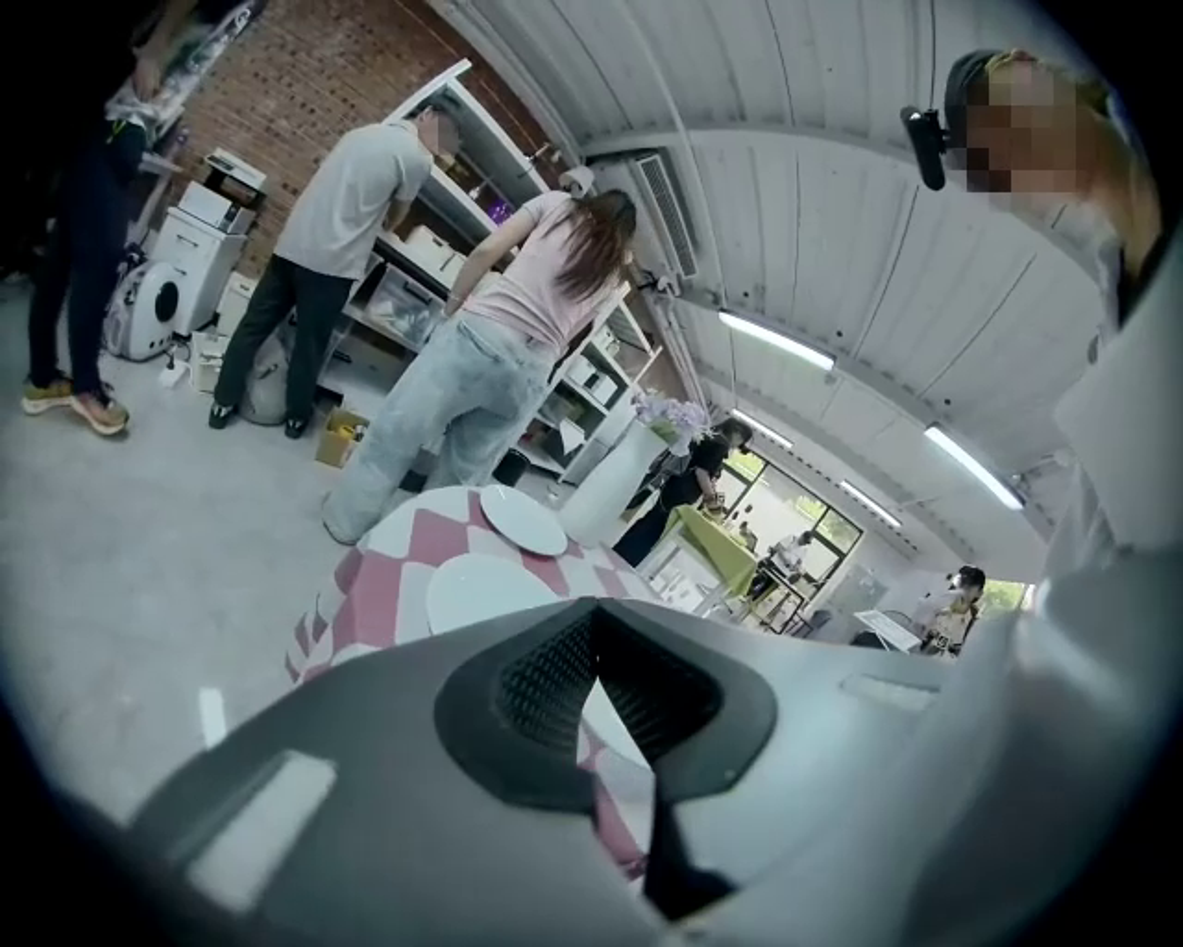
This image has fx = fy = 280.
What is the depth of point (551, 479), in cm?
310.5
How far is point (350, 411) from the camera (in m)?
1.194
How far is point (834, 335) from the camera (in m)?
1.976
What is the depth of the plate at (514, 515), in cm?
41.4
